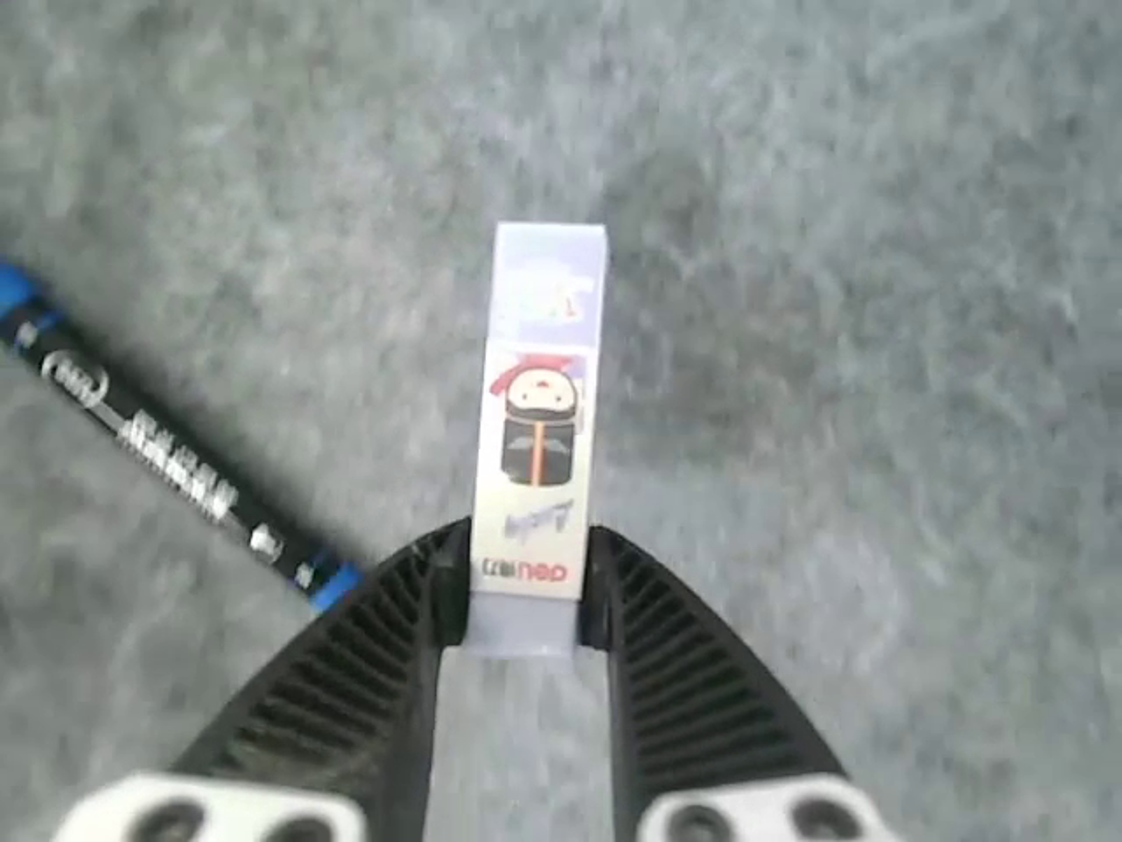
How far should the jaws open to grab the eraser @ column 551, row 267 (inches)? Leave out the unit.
0.7
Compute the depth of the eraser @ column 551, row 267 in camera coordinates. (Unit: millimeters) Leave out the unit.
119
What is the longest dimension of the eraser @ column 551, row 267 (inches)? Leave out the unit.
2.6
